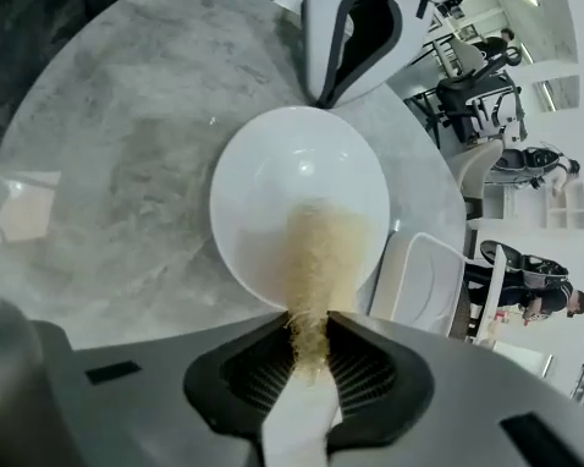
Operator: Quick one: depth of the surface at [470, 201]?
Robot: 79.9cm
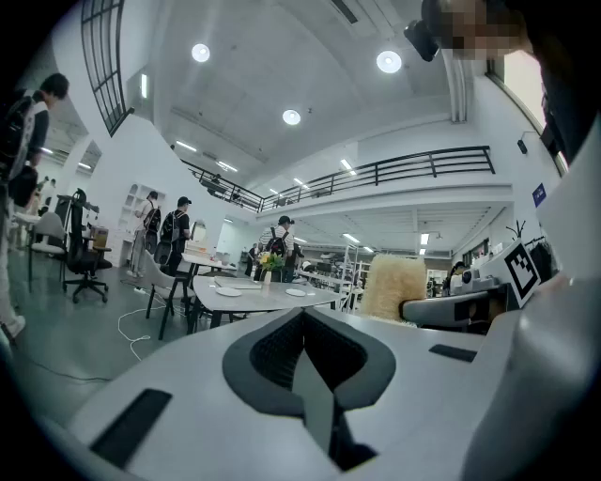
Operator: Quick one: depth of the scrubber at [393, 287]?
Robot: 14.6cm
